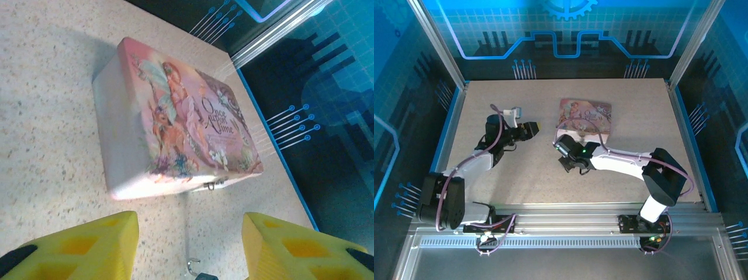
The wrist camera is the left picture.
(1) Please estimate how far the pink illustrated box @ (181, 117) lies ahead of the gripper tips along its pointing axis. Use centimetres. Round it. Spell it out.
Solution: Nineteen centimetres
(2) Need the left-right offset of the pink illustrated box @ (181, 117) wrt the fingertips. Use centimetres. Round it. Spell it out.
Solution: Left by one centimetre
